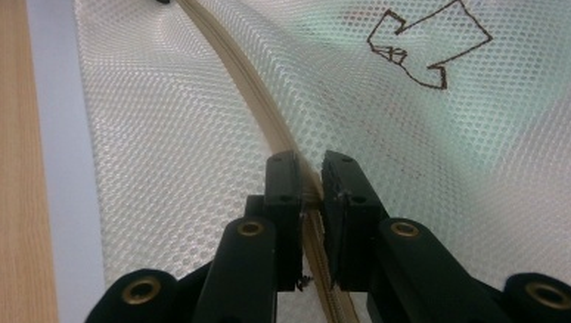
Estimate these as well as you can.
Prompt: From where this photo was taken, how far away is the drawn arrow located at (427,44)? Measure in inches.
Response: Depth: 7.5 in.

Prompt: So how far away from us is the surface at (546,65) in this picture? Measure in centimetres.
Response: Roughly 17.7 cm from the viewpoint.

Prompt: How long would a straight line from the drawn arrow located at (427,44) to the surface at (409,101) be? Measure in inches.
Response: I'd say 1.6 in.

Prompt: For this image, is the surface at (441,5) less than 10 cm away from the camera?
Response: nope

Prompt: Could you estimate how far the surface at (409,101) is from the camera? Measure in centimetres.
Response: Around 17.7 cm.

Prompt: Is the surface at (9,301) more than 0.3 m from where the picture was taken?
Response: nope

